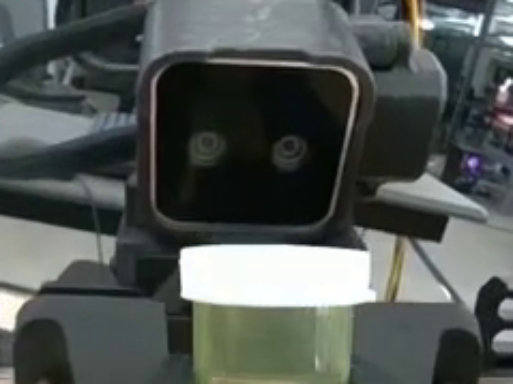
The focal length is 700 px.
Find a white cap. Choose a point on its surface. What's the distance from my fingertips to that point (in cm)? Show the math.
Where the fingertips would meet: at (275, 383), depth: about 10.9 cm
White cap: at (235, 273), depth: about 8.6 cm
Forward = object depth - fingertip depth = 8.6 - 10.9 = -2.3 cm
Right of the fingertips: about -0.7 cm
Down from the fingertips: about -1.7 cm
Total distance = sqrt(forward^2 + right^2 + down^2) = sqrt((-2.3)^2 + (-0.7)^2 + (-1.7)^2) = 2.9 cm
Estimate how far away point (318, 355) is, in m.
0.087
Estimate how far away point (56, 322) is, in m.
0.130
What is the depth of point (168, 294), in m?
0.155
